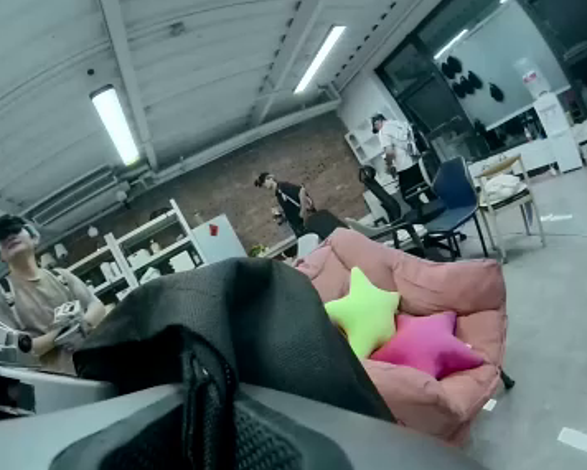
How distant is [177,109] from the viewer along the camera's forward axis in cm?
287.4

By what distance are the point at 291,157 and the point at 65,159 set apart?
150.24 inches

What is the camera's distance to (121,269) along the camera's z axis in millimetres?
2743

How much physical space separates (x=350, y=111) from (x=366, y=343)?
5.351m

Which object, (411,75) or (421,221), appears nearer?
(421,221)

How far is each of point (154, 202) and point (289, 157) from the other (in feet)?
8.716

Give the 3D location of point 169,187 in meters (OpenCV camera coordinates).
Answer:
(-2.041, -0.858, 3.822)

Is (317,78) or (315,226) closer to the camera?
(315,226)

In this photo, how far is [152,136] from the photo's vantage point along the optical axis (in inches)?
118.61

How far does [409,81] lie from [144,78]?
4.375 metres

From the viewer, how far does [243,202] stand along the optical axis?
433.4cm

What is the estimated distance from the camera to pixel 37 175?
190.0 centimetres

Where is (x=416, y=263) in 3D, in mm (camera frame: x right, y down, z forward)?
(524, 109, 1078)

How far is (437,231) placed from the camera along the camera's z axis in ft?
6.733

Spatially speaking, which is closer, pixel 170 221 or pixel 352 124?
pixel 170 221

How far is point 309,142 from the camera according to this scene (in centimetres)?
507.9

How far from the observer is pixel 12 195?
177.0 cm

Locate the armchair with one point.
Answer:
(454,282)
